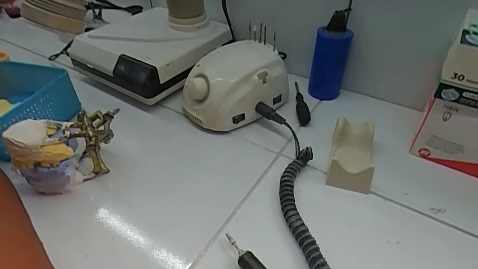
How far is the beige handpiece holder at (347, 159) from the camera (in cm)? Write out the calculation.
Edges: (369, 120), (358, 192)
True size ≈ 8.4 cm
Size in pixels = √((369 - 358)² + (192 - 120)²) = 73 px
Focal length ≈ 300 px
Distance from the camera = focal length × true size / size in pixels = 300 × 8.4 / 73 = 34.5 cm
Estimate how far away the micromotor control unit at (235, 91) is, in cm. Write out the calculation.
Edges: (183, 87), (289, 87)
True size ≈ 15.1 cm
Size in pixels = 289 - 183 = 106 px
Distance from the camera = focal length × true size / size in pixels = 300 × 15.1 / 106 = 42.7 cm
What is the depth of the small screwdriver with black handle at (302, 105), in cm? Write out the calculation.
Edges: (295, 82), (306, 125)
True size ≈ 6.7 cm
Size in pixels = √((306 - 295)² + (125 - 82)²) = 44 px
Distance from the camera = focal length × true size / size in pixels = 300 × 6.7 / 44 = 45.7 cm
